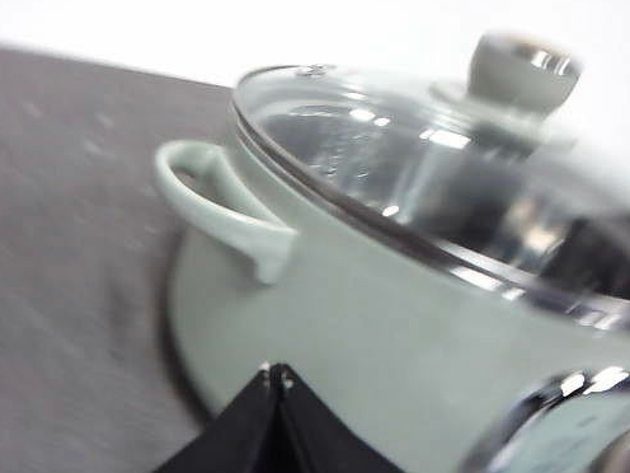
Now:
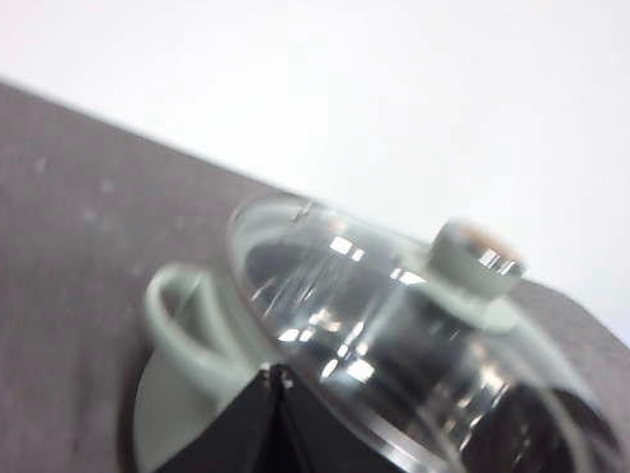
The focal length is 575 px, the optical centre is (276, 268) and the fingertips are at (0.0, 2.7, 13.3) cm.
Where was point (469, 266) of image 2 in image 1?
[520, 71]
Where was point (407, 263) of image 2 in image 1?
[443, 95]
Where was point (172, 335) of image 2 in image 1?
[194, 195]
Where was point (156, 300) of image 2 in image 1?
[167, 166]
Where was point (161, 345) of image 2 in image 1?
[184, 210]
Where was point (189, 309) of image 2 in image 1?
[210, 183]
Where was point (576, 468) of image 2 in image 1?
out of view
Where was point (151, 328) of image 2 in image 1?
[169, 195]
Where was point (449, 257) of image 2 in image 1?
[493, 67]
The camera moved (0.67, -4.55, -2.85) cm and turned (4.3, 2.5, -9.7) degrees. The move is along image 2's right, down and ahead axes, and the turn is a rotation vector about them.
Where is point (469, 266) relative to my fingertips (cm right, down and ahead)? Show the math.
In image 1: (520, 71)
Lens distortion: small
Corrected for the turn = (520, 71) rotated by (-4.3, -2.5, 9.7) degrees = (511, 161)
Disparity in y = 161 - 266 = -105 px
Pixels from centre = 161 - 268 = -107 px
Depth = (focal length · move down - pixels from centre · move ahead) / disparity = (575 · (-4.55) - (-107) · (-2.85)) / (-105) = (-2616.25 - 304.95) / (-105) = -2921.2 / (-105) = 27.8 cm
Right of the camera = (x - centre x) · depth / focal length = (469 - 276) · 27.8 / 575 = 9.3 cm
Down from the camera = (y - centre y) · depth / focal length = (266 - 268) · 27.8 / 575 = -0.1 cm
From the fingertips = (right, down, depth) - fingertips = (9.3, -0.1, 27.8) - (0.0, 2.7, 13.3) = (9.3, -2.8, 14.5) cm
Would the fingertips close on that exact spot? no
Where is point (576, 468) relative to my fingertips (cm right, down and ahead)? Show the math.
In image 1: out of view, so can't triangulate
Depth ≈ 30.8 cm
Right of the camera ≈ 15.9 cm
Down from the camera ≈ 10.7 cm
From the fingertips = (right, down, depth) - fingertips = (15.9, 10.7, 30.8) - (0.0, 2.7, 13.3) = (15.9, 8.0, 17.5) cm
Would the fingertips close on that exact spot? no
